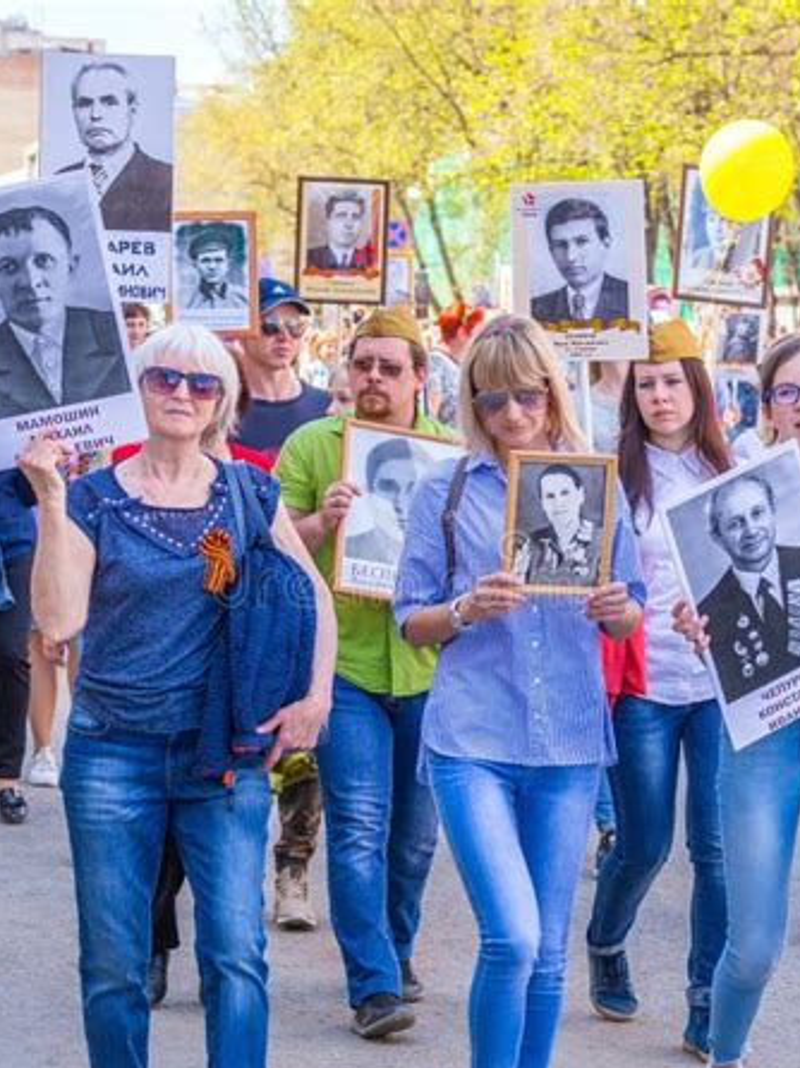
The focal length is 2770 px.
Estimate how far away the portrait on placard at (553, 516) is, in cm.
566.4
